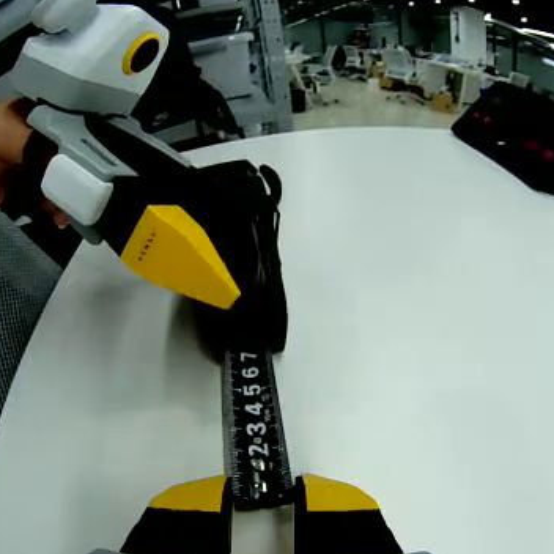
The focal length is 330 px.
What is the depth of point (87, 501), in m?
0.124
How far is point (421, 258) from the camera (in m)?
0.209
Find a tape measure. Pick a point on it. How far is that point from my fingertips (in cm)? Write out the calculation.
Where the fingertips would meet: at (273, 462), depth ~ 12.5 cm
Tape measure: at (257, 468), depth ~ 11.4 cm
Forward = object depth - fingertip depth = 11.4 - 12.5 = -1.1 cm
Right of the fingertips ~ -0.6 cm
Down from the fingertips ~ -0.3 cm
Distance = sqrt(forward**2 + right**2 + down**2) = sqrt((-1.1)**2 + (-0.6)**2 + (-0.3)**2) = 1.3 cm
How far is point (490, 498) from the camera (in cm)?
10.4
